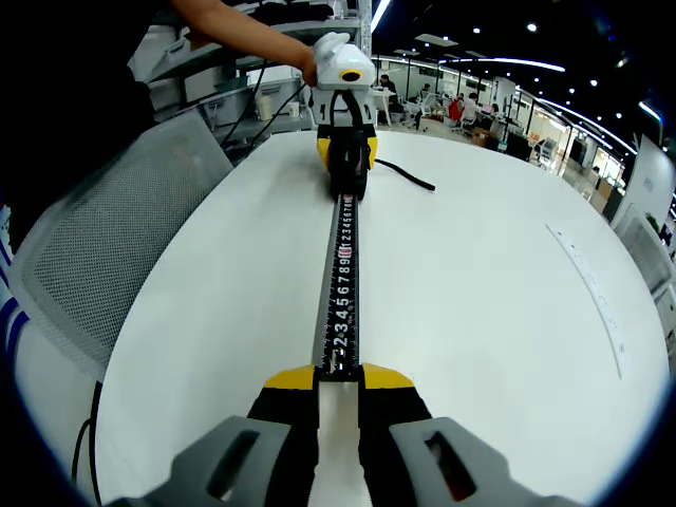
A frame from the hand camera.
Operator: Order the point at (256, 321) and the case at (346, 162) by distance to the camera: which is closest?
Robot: point at (256, 321)
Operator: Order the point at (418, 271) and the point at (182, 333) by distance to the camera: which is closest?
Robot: point at (182, 333)
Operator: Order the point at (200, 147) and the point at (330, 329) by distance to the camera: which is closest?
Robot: point at (330, 329)
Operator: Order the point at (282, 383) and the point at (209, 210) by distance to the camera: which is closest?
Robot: point at (282, 383)
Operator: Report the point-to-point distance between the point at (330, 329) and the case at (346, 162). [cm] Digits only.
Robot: 18.7
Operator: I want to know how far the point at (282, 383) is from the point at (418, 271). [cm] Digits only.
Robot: 15.2
